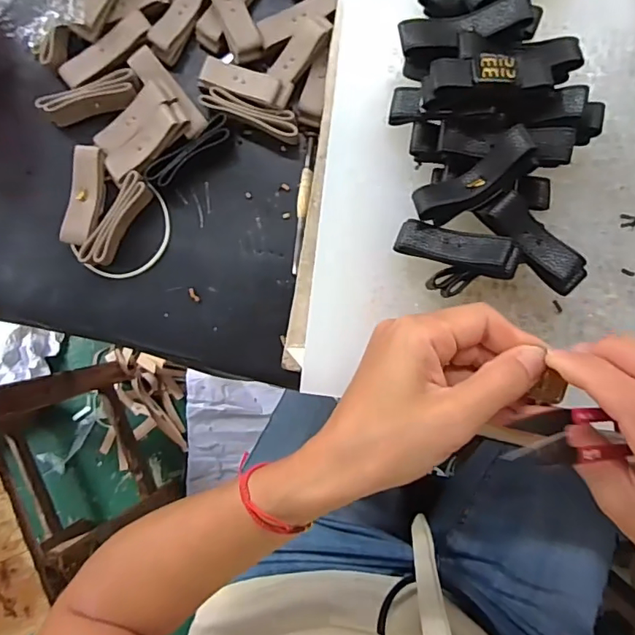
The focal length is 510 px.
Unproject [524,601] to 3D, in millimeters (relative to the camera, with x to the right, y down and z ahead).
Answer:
(173, 237, 424)

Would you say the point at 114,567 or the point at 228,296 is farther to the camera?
the point at 228,296

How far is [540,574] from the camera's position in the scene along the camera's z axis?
427 mm

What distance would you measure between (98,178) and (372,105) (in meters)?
0.19

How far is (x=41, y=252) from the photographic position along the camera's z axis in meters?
0.35

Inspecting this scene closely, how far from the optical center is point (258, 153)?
34.7 cm

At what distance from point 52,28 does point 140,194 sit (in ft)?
0.41

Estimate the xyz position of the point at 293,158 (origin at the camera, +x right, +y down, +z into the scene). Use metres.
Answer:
(-0.016, -0.108, 0.344)

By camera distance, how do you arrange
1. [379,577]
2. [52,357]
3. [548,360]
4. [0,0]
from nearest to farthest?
[548,360] < [0,0] < [379,577] < [52,357]

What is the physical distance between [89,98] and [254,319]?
0.602 ft

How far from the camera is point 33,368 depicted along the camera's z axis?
101.8 cm

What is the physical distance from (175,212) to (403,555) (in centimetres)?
32.5

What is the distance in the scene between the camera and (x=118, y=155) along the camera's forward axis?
13.22 inches

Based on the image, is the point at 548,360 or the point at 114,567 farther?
the point at 114,567

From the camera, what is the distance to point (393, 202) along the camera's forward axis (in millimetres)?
297

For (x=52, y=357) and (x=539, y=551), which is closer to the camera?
(x=539, y=551)

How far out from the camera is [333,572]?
0.41 meters

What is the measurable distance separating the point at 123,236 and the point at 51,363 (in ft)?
2.72

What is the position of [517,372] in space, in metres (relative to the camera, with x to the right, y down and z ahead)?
(0.088, 0.024, 0.224)

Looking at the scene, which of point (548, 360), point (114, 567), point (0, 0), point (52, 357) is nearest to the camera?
point (548, 360)

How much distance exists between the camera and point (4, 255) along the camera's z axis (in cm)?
35.3

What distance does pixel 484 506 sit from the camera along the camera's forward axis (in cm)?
46.4

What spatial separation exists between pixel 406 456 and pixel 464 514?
0.30m
